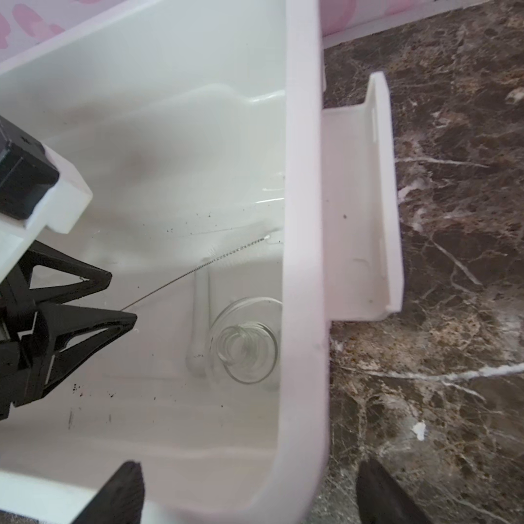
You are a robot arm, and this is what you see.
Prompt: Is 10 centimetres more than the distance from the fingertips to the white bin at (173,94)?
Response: no

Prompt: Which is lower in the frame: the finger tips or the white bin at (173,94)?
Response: the finger tips

